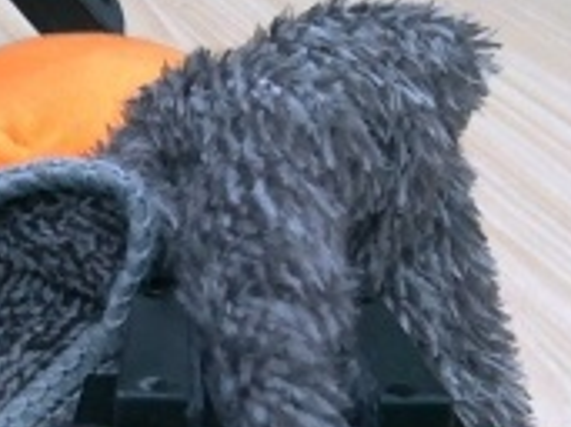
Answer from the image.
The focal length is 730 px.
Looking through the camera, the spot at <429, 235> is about 103 mm away.
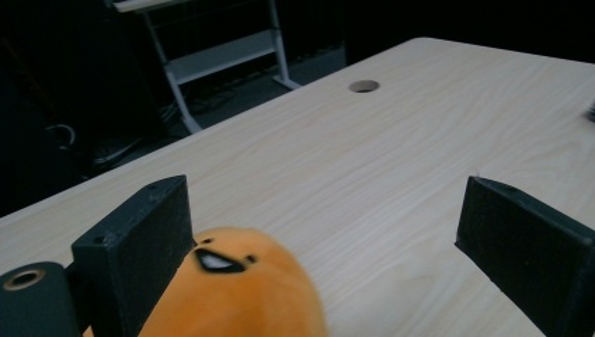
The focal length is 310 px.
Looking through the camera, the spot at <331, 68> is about 2360 mm away.
